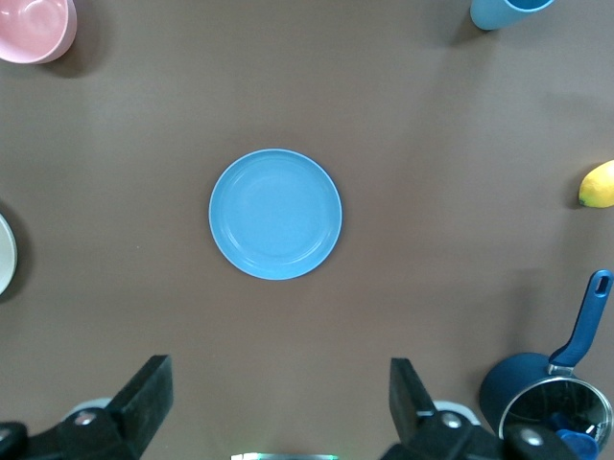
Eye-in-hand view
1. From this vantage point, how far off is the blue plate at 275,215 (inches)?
22.4 inches.
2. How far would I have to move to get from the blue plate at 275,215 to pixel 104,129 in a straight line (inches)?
11.3 inches.
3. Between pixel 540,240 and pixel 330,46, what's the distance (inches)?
17.2 inches.
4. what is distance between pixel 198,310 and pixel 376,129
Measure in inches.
15.9 inches.
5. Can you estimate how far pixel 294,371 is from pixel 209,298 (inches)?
7.4 inches.
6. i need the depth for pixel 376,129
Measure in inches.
21.6 inches.
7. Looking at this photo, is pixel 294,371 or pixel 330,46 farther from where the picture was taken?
Pixel 294,371.
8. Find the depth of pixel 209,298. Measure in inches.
23.8 inches.
